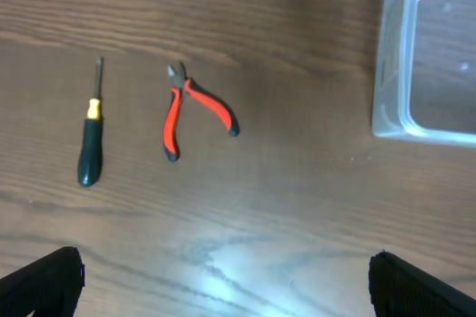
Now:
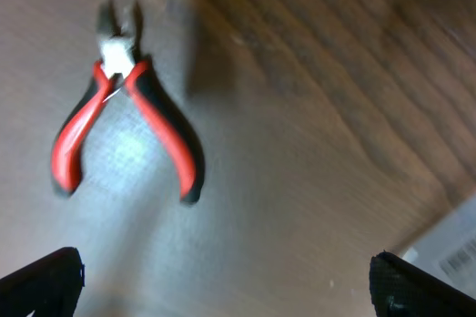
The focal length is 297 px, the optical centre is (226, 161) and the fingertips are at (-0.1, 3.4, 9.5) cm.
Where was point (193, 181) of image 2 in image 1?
[231, 122]
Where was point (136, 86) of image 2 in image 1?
[190, 86]
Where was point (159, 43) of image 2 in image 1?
[194, 71]
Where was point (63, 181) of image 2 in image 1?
[171, 149]
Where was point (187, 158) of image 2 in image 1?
[222, 108]
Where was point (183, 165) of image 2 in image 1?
[221, 111]
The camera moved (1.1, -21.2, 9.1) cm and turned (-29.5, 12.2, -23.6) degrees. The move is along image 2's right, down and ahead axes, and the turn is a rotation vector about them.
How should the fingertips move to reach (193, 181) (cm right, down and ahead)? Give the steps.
Same point in image 1: (231, 122)
Lens distortion: small
Without the rotation = (231, 122) rotated by (29.5, -12.2, 23.6) degrees = (218, -68)
Shift in y = -68 − 181 = -249 px
Pixels from centre = -68 − 161 = -229 px
Depth = (focal length × move down − pixels from centre × move ahead) ÷ shift = (297 × (-21.2) − (-229) × 9.1) ÷ (-249) = (-6296.4 − (-2083.9)) ÷ (-249) = -4212.5 ÷ (-249) = 16.9 cm
Right of the camera = (x − centre x) × depth ÷ focal length = (193 − 226) × 16.9 ÷ 297 = -1.9 cm
Down from the camera = (y − centre y) × depth ÷ focal length = (181 − 161) × 16.9 ÷ 297 = 1.1 cm
From the fingertips = (right, down, depth) − fingertips = (-1.9, 1.1, 16.9) − (-0.1, 3.4, 9.5) = (-1.8, -2.3, 7.4) cm
Between the fingers? no
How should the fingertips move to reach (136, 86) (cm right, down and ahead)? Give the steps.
Same point in image 1: (190, 86)
Lens distortion: small
Without the rotation = (190, 86) rotated by (29.5, -12.2, 23.6) degrees = (186, -157)
Shift in y = -157 − 86 = -243 px
Pixels from centre = -157 − 161 = -318 px
Depth = (focal length × move down − pixels from centre × move ahead) ÷ shift = (297 × (-21.2) − (-318) × 9.1) ÷ (-243) = (-6296.4 − (-2893.8)) ÷ (-243) = -3402.6 ÷ (-243) = 14.0 cm
Right of the camera = (x − centre x) × depth ÷ focal length = (136 − 226) × 14.0 ÷ 297 = -4.2 cm
Down from the camera = (y − centre y) × depth ÷ focal length = (86 − 161) × 14.0 ÷ 297 = -3.5 cm
From the fingertips = (right, down, depth) − fingertips = (-4.2, -3.5, 14.0) − (-0.1, 3.4, 9.5) = (-4.1, -6.9, 4.5) cm
Between the fingers? no
